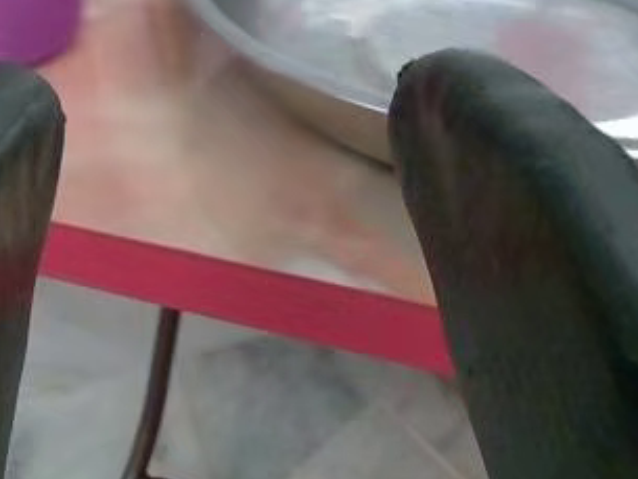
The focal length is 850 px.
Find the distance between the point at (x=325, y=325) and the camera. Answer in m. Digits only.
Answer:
0.179
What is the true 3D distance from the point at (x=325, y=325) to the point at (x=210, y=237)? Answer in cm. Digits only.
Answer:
3.0
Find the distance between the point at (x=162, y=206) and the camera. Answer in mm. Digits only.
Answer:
185
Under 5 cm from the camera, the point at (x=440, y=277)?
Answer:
No
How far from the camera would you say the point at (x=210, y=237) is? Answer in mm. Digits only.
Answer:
178
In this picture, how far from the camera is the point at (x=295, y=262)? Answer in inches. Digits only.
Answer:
6.9
